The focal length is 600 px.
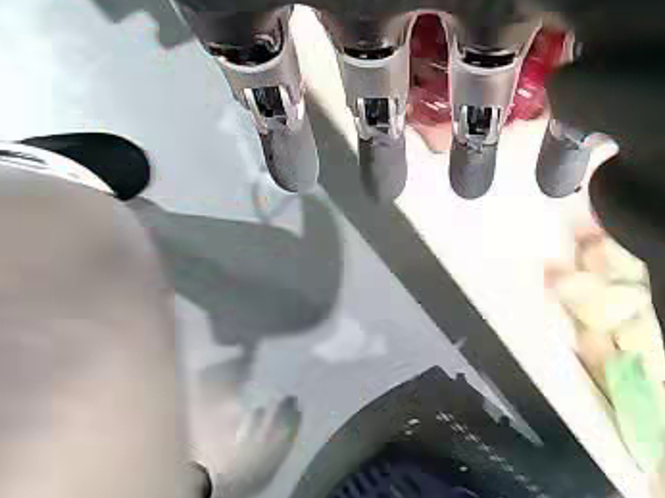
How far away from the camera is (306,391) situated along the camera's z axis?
66.9cm

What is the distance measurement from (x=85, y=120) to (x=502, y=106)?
1.670 ft

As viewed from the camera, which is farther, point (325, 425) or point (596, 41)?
point (325, 425)

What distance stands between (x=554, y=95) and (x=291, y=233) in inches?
22.18

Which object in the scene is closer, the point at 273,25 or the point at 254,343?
the point at 273,25

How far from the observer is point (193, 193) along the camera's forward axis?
24.30 inches

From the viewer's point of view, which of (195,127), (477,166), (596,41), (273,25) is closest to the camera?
(596,41)

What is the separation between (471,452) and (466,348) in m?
0.150

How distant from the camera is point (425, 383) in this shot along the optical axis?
0.699 meters

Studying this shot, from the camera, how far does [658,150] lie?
0.063 m

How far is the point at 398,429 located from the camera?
0.703 m

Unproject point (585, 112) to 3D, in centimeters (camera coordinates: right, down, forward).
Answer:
(3.0, -1.7, 7.1)

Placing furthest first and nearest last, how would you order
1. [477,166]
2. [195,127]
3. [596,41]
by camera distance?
[195,127], [477,166], [596,41]

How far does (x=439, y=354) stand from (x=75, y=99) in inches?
17.24

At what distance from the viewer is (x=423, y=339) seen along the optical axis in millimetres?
685

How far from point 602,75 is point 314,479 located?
0.693 meters

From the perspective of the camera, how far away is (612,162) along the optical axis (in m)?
0.077

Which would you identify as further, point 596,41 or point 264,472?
point 264,472

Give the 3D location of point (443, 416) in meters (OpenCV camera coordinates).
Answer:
(0.134, 0.206, 0.713)

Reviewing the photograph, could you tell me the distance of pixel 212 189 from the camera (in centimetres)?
62.0

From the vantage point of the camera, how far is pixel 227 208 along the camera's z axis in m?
0.624

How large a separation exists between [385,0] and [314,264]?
1.810ft

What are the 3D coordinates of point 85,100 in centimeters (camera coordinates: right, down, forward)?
(-21.2, -12.6, 59.5)
